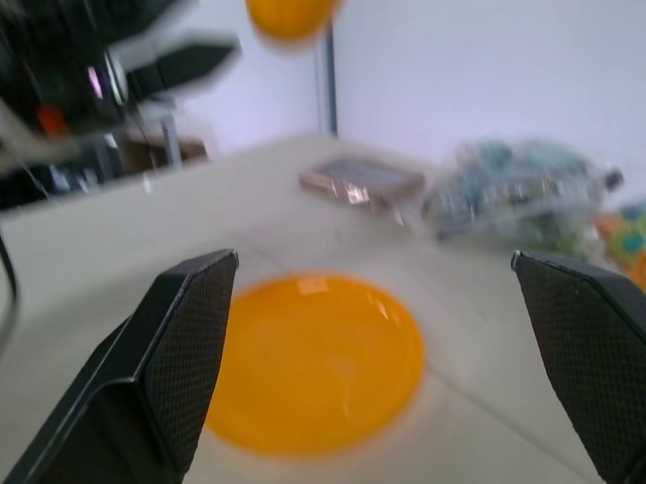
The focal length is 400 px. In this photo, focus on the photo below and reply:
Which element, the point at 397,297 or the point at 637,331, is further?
the point at 397,297

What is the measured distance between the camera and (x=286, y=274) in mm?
469

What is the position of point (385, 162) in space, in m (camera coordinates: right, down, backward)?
(0.127, -0.147, -0.749)

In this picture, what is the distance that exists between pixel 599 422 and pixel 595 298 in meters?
0.022

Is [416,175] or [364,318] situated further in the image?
[416,175]

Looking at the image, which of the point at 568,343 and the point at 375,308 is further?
the point at 375,308

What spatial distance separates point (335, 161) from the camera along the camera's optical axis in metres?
0.723

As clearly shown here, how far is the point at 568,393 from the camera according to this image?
0.257ft

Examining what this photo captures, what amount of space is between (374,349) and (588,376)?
28.2 centimetres

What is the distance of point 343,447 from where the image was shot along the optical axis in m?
0.264

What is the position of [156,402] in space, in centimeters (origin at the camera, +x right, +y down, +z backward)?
(-2.5, 2.5, -6.0)

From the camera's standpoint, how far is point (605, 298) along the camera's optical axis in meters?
0.069

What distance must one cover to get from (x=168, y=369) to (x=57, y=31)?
0.634 feet

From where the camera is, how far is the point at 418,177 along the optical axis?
2.058 feet

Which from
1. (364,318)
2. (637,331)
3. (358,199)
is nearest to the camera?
(637,331)

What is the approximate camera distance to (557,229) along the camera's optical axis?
43.4cm

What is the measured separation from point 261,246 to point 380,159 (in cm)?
34.5

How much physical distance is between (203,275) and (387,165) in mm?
629

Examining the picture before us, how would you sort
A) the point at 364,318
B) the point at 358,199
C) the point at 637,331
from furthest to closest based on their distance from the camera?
the point at 358,199
the point at 364,318
the point at 637,331

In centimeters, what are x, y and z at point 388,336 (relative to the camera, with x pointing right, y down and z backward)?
(6.3, 8.5, -35.4)

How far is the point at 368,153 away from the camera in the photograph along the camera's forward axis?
801mm

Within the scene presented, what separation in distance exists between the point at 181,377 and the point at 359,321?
1.053 feet

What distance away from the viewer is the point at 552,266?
85mm
